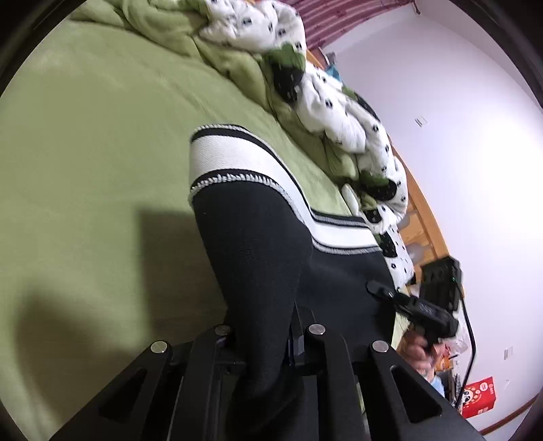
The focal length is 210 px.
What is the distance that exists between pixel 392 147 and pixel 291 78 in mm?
1195

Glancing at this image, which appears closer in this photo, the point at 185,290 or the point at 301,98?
the point at 185,290

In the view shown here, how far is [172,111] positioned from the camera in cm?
25.1

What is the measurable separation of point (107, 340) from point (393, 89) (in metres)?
2.207

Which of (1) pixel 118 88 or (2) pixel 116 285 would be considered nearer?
(2) pixel 116 285

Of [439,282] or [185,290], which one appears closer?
[185,290]

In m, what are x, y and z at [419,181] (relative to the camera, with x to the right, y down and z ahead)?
(1.068, -0.380, 1.145)

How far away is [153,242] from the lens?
6.48 inches

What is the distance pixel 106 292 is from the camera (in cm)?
11.5

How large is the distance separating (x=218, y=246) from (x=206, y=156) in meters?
0.060

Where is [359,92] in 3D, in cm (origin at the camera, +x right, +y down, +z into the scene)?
(86.4, -135.7, 149.2)

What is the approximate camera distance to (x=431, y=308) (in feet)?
0.691

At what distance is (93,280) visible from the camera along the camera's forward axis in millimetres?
110

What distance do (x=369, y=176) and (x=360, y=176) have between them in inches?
1.58

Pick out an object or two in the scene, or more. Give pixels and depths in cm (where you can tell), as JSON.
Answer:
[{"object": "pants", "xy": [258, 257], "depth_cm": 10.1}, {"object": "bed", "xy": [88, 142]}, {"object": "red box", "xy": [478, 397]}, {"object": "crumpled white-and-green quilt", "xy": [339, 101], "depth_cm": 55.1}]

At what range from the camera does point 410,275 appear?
39.53 inches

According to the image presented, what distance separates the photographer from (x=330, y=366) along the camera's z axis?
6.0cm

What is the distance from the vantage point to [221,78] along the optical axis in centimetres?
42.9
